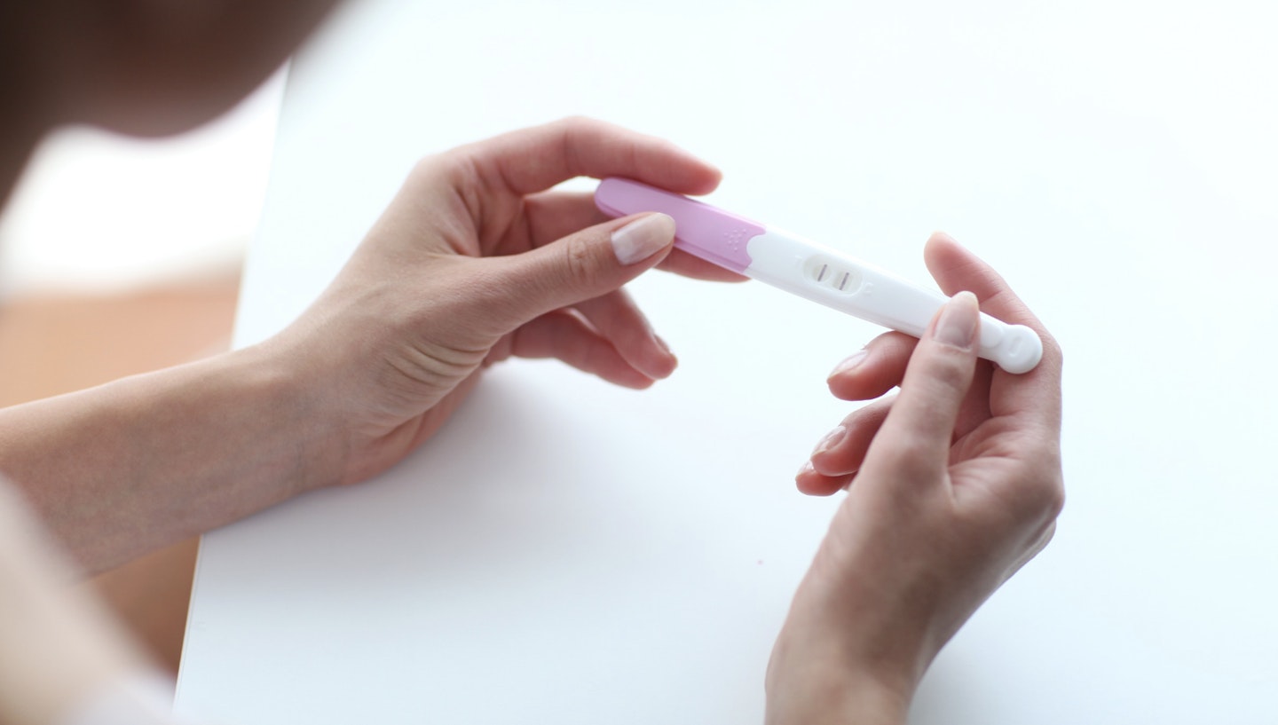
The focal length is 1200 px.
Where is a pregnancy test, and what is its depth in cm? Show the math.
Position in the image: (809, 270)
Opposite edges: (598, 189), (1039, 358)
Size in the image = √((1039 − 598)² + (358 − 189)²) = 472 px
Actual size ≈ 13.4 cm
Depth = focal length × actual size ÷ size in the image = 1200 × 13.4 ÷ 472 = 34.1 cm
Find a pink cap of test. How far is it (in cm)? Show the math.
Position in the image: (688, 219)
Opposite edges: (600, 185), (749, 256)
Size in the image = √((749 − 600)² + (256 − 185)²) = 165 px
Actual size ≈ 4.9 cm
Depth = focal length × actual size ÷ size in the image = 1200 × 4.9 ÷ 165 = 35.6 cm
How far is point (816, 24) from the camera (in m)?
0.466
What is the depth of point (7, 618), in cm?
21.7
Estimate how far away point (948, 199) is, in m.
0.417
